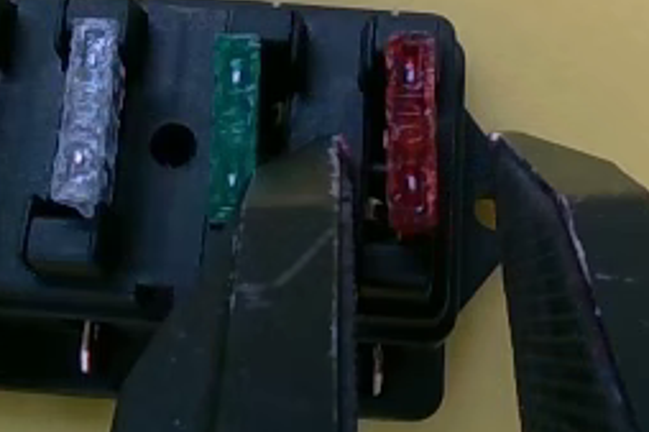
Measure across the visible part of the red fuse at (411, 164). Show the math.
True size ≈ 2.1 cm
Edge pixels: (411, 37), (411, 236)
Size in the image = 236 - 37 = 199 px
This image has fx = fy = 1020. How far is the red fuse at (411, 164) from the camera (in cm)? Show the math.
Distance from the camera = focal length * true size / size in the image = 1020 * 2.1 / 199 = 10.8 cm
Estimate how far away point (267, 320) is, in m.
0.07
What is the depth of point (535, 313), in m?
0.09
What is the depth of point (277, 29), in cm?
11.2
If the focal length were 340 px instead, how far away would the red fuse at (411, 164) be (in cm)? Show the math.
Distance from the camera = focal length * true size / size in the image = 340 * 2.1 / 199 = 3.6 cm
